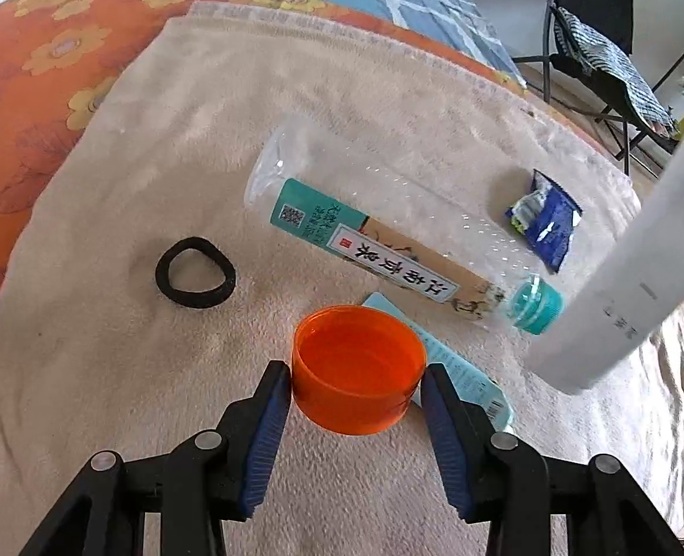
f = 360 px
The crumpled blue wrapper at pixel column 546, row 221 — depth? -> 257mm.
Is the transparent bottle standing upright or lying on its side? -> Lying on its side
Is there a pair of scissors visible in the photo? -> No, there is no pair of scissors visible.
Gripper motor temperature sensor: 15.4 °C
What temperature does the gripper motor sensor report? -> 15.4 °C
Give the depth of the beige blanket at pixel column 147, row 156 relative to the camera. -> 192mm.
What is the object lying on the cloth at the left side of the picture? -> A black elastic band or ring
